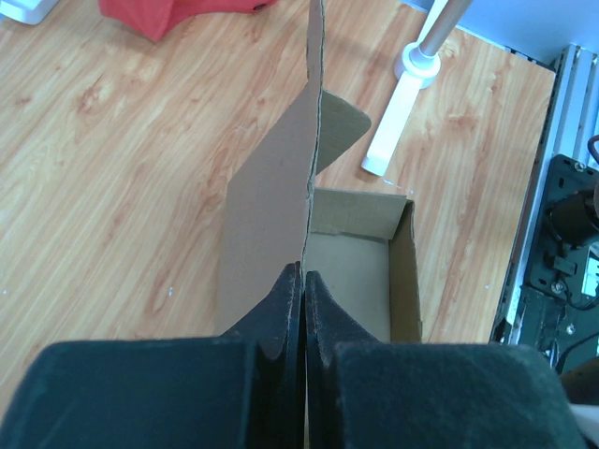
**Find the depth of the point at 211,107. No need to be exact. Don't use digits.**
Four hundred fifty-eight millimetres.

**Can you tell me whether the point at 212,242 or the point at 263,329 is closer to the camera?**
The point at 263,329.

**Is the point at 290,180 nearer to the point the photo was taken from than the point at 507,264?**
Yep.

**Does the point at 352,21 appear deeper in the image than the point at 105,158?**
Yep.

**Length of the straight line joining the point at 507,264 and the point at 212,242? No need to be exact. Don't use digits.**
Three hundred sixty millimetres.

